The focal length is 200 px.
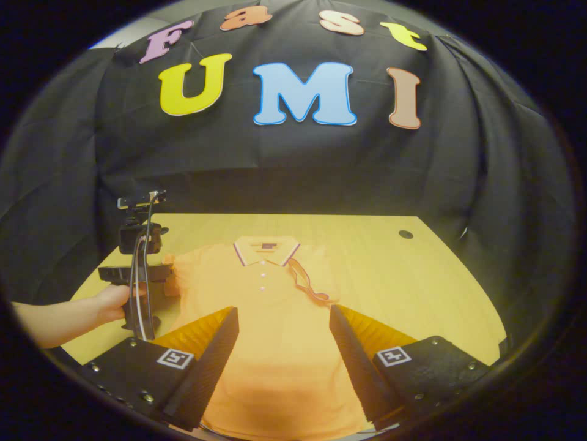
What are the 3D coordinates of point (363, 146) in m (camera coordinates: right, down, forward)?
(0.240, -0.284, 0.594)

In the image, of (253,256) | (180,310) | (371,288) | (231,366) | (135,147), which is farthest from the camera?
(135,147)

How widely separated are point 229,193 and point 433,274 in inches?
27.38

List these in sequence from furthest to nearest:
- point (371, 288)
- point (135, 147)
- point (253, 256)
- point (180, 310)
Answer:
point (135, 147), point (253, 256), point (371, 288), point (180, 310)

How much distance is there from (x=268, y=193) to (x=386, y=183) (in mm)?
429

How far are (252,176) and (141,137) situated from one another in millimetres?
509

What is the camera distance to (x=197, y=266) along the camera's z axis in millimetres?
412

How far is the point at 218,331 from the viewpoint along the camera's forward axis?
100 millimetres

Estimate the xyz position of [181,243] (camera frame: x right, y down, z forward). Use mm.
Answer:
(-325, 74, 498)

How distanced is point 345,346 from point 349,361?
0.015 metres

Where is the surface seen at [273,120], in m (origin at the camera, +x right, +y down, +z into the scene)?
(-0.060, -0.370, 0.558)

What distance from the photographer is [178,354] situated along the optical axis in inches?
2.34

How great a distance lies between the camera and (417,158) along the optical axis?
23.60 inches

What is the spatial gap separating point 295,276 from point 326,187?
390mm

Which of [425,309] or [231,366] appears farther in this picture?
[425,309]

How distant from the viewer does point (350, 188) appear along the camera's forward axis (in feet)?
2.172

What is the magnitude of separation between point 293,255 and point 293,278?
0.090 metres

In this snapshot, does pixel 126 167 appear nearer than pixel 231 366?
No

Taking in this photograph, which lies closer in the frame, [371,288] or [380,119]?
[371,288]

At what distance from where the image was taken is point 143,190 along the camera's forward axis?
621 millimetres

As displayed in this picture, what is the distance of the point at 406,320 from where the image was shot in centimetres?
28.1

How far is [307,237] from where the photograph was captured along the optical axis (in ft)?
1.827

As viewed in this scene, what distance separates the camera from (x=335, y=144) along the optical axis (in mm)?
593
